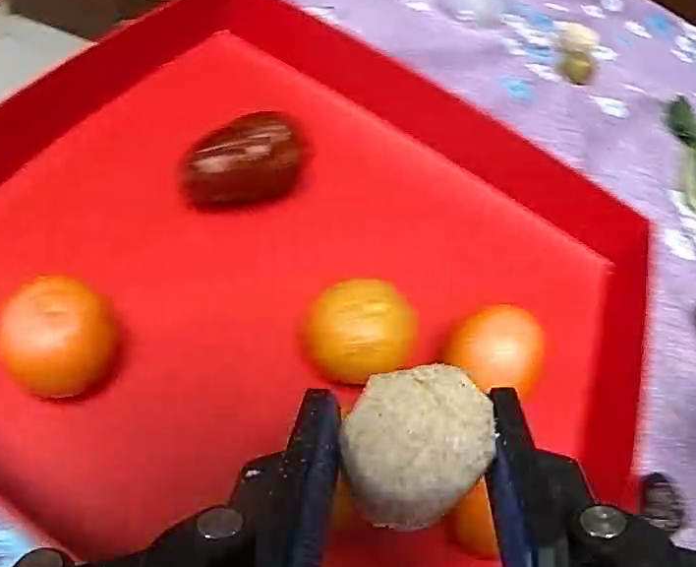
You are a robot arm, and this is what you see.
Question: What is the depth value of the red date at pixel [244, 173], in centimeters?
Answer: 20.4 cm

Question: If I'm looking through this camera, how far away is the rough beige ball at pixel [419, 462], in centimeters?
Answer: 9.9 cm

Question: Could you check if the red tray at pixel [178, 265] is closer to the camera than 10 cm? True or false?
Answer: false

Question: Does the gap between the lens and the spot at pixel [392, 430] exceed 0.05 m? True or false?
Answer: true

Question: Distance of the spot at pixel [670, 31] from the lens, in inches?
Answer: 22.0 in

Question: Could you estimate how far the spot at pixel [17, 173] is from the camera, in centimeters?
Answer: 19.3 cm

